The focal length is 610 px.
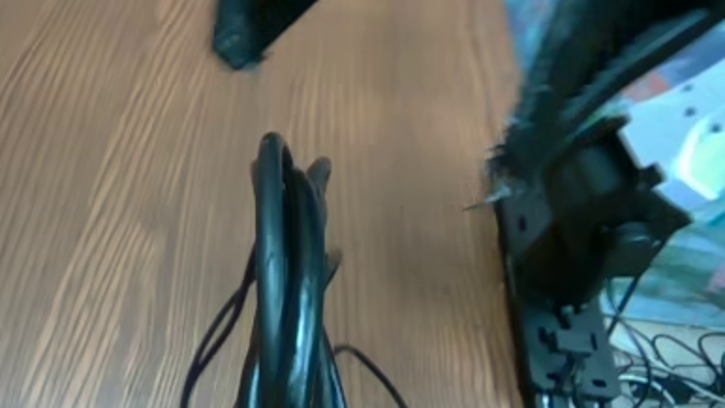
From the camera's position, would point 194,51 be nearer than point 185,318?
No

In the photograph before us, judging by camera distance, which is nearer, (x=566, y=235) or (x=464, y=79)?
(x=566, y=235)

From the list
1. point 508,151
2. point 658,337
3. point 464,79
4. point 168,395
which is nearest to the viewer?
point 508,151

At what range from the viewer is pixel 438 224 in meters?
0.577

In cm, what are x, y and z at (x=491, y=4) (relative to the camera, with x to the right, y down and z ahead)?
(16.2, -25.6, 83.6)

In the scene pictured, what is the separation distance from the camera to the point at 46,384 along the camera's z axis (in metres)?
0.400

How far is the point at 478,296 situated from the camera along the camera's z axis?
0.535 meters

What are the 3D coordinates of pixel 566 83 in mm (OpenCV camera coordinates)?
(44, -26, 142)

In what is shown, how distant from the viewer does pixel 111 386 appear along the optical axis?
0.411m

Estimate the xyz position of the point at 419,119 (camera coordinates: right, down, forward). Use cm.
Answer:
(5.7, -8.8, 66.4)

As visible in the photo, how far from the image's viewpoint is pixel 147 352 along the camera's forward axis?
43.2cm

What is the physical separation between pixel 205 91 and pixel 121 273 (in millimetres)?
233

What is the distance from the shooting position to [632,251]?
16.29 inches

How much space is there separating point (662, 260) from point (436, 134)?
1069mm

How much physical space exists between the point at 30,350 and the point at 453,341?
0.327m

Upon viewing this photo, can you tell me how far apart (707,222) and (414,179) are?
3.448ft

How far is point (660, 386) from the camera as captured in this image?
155.1cm

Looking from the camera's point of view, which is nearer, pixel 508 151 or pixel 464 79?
pixel 508 151

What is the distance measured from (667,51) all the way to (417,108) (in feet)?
1.693

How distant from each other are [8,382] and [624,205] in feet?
1.404

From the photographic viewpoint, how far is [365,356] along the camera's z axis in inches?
18.67

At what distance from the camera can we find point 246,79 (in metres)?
0.647

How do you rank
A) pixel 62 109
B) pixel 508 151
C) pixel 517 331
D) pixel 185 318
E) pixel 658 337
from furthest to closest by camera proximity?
pixel 658 337 > pixel 62 109 > pixel 517 331 > pixel 185 318 > pixel 508 151
